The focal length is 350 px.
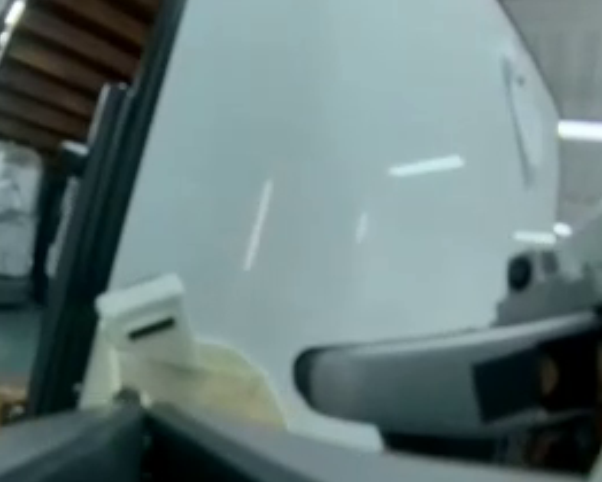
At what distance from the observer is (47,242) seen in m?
1.935

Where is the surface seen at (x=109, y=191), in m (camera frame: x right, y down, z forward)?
(-0.127, -0.035, 0.209)

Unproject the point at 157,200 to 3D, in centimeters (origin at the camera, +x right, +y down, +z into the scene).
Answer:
(-10.3, -3.0, 24.0)

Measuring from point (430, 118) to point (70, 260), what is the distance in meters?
0.469

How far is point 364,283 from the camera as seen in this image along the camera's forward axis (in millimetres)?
407

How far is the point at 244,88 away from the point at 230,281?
165mm

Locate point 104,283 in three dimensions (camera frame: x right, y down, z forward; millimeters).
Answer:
(-136, 32, 217)

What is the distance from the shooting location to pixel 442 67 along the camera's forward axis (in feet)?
1.653

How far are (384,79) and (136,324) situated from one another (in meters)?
0.381

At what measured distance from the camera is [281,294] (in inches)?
12.95

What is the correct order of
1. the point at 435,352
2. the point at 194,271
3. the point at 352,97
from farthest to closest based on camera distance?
the point at 352,97 > the point at 194,271 > the point at 435,352

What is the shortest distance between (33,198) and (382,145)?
86.30 inches

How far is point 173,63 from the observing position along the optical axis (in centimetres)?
23.8

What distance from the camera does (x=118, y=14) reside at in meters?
1.860

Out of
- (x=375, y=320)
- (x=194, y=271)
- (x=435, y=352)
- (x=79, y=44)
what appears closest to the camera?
(x=435, y=352)

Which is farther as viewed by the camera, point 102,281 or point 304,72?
point 304,72

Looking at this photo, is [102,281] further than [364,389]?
Yes

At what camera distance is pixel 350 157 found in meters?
0.374

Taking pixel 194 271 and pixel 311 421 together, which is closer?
pixel 194 271

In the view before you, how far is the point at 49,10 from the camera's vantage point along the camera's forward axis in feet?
5.216

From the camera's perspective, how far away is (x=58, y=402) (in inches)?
7.81

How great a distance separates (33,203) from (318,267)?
2.180 m

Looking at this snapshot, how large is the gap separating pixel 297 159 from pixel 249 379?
19.6cm
